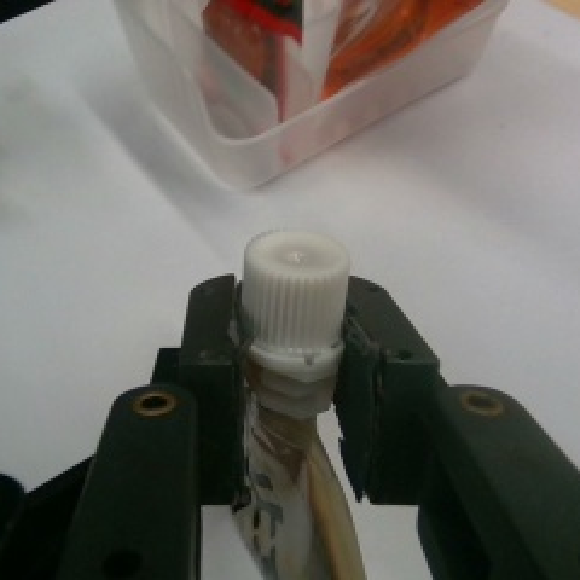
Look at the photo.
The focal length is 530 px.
### how wide would u say the white ribbed screw cap is
(in inches)
approx. 0.7 inches

### Along its longest axis, how long is the white ribbed screw cap? (in inches)
approx. 1.0 inches

### How far back from the lens is the white ribbed screw cap? (in inches)
approx. 3.5 inches

